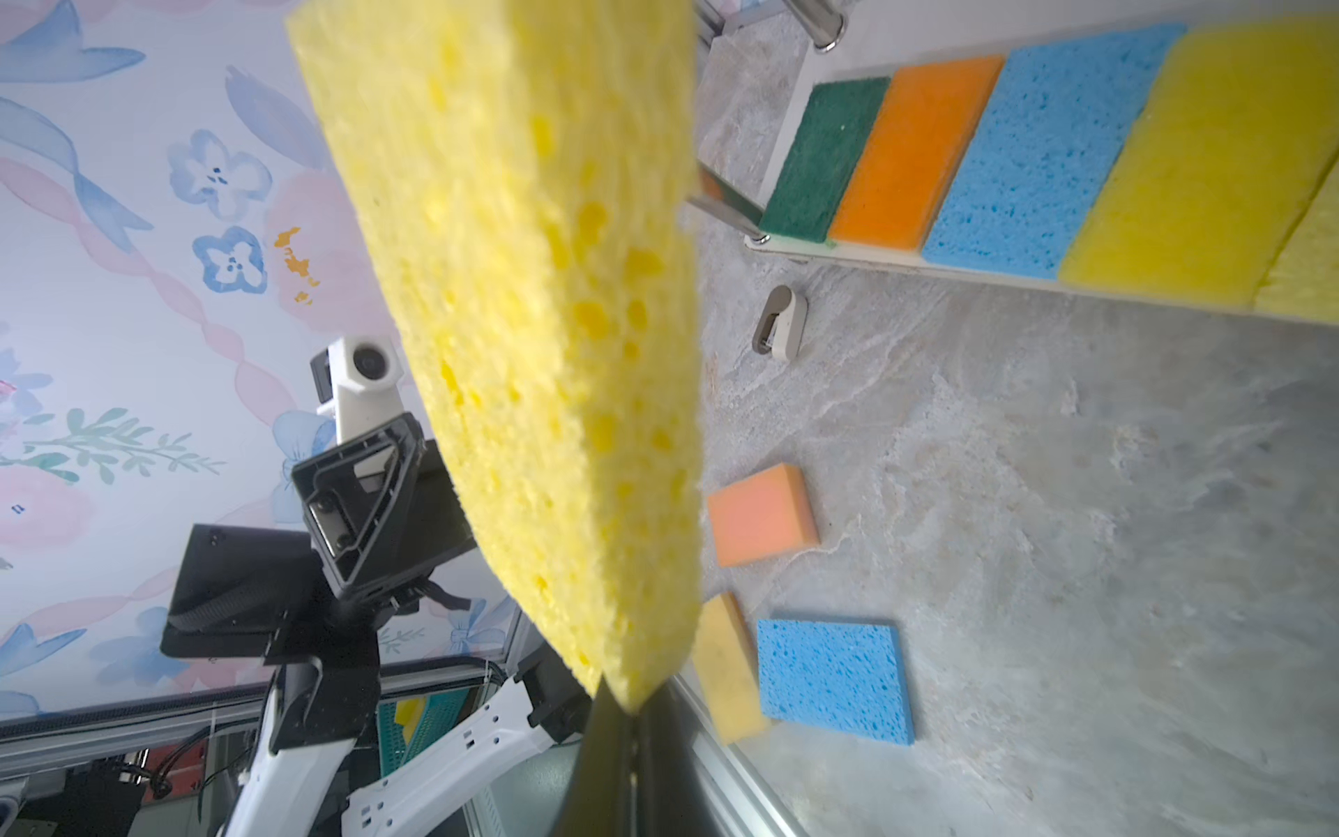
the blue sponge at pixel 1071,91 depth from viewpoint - 26.3 cm
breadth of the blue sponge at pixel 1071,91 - 8.0 cm
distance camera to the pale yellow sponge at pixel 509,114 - 4.2 cm
